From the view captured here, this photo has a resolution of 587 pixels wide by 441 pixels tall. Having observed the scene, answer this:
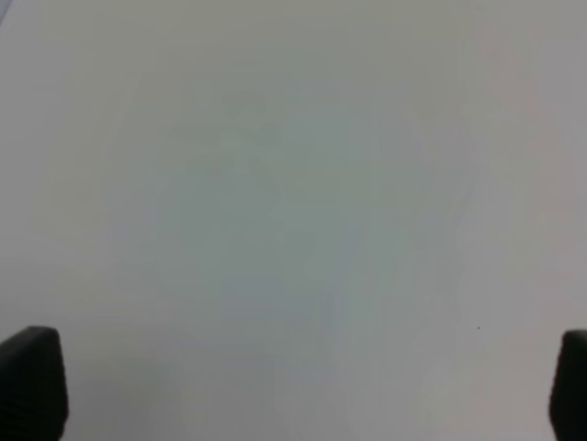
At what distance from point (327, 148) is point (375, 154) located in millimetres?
35

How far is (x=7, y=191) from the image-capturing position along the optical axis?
42.5cm

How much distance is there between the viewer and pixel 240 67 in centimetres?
48.4

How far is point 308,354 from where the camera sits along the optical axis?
0.361 m

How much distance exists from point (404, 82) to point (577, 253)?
0.179 m

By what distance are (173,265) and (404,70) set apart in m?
0.239

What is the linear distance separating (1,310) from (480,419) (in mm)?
293

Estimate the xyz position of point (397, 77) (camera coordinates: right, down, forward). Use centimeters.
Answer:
(8.2, -11.3, 47.7)

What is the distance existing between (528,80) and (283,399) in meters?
0.306

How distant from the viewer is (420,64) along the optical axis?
0.483 meters

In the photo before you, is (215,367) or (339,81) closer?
(215,367)

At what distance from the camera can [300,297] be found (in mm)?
381

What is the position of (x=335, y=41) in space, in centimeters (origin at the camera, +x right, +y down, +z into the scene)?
(3.5, -14.8, 50.0)

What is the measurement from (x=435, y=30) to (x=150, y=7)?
0.240 meters

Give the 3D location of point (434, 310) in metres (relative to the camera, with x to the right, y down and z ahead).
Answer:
(0.086, 0.055, 0.373)

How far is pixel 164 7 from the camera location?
515 millimetres

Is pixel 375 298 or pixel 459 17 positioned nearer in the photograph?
pixel 375 298

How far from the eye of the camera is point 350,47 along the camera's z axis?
1.625 ft

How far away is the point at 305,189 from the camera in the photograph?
0.424 meters

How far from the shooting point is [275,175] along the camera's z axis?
0.431 m

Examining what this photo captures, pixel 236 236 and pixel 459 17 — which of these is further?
pixel 459 17
